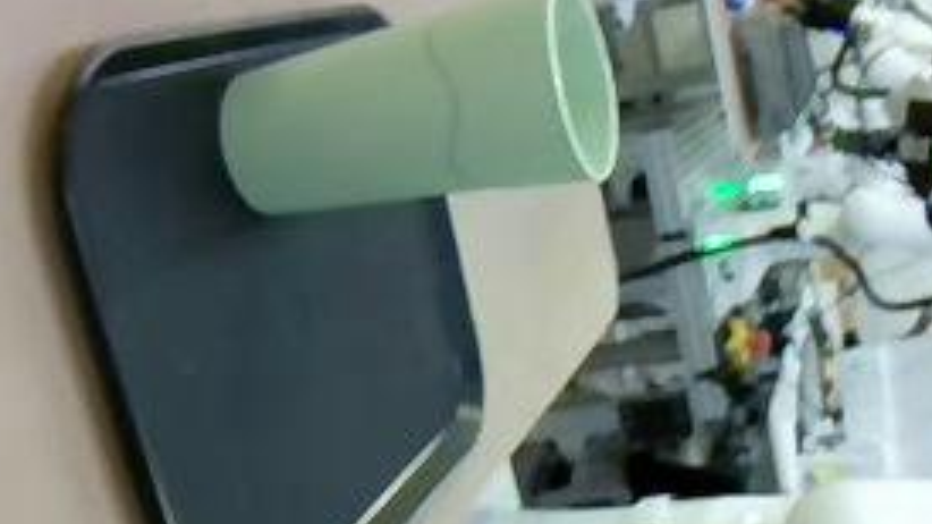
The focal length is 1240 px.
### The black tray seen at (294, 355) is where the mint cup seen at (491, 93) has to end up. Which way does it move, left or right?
Left

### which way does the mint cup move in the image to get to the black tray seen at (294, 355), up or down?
Down

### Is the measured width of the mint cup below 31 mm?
Nope

